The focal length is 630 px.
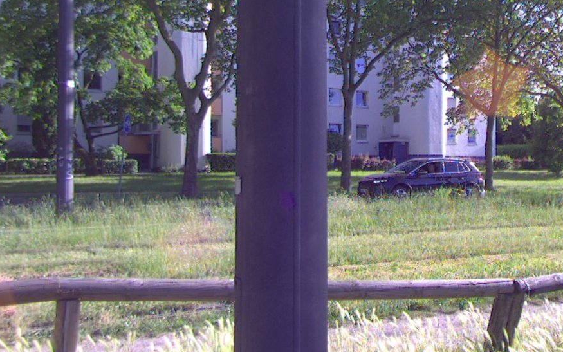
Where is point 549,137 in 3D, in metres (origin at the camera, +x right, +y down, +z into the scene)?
(21.26, -2.89, 47.87)

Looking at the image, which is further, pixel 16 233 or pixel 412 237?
pixel 16 233

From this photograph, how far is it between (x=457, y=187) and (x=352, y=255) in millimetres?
9990

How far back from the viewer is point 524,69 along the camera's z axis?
34291 millimetres

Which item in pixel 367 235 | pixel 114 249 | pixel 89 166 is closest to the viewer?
pixel 114 249

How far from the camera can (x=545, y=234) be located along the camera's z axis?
10169mm

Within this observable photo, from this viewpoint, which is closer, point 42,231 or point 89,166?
point 42,231

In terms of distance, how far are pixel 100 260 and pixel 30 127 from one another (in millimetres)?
32619

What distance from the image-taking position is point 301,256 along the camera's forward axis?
842 centimetres

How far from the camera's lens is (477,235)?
967 centimetres

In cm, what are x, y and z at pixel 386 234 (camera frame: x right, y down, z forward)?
(178, 95, 1058)

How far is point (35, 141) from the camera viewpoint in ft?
126

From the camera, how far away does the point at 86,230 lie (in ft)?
35.8

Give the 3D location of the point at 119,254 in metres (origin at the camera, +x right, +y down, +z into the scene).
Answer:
(-1.94, 0.92, 8.21)

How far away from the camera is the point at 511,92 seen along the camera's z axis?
39805 millimetres

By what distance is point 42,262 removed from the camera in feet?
27.1

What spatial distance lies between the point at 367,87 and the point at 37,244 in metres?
44.9

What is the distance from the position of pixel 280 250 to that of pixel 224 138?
668 cm

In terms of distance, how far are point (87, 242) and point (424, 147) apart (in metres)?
43.0

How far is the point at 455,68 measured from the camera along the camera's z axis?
3515 centimetres

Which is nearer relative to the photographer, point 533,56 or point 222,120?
point 222,120

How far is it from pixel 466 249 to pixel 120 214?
24.9 ft

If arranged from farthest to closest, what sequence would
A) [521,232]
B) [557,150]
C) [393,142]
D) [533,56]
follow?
[393,142] → [557,150] → [533,56] → [521,232]
